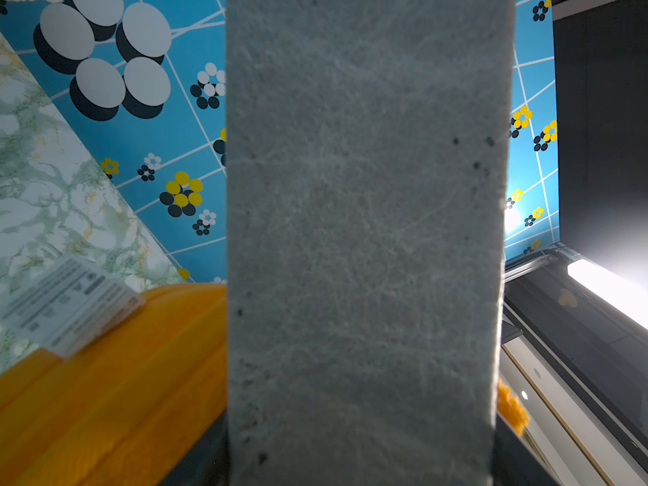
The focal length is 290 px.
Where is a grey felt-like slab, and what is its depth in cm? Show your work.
Pixel: (368, 101)
Edges: (228, 255), (501, 255)
Size in pixels = 501 - 228 = 273 px
Real size ≈ 6.2 cm
Depth = focal length · real size / size in pixels = 290 · 6.2 / 273 = 6.6 cm
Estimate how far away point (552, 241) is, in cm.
80.6
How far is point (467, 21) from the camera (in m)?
0.061
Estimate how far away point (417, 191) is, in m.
0.064
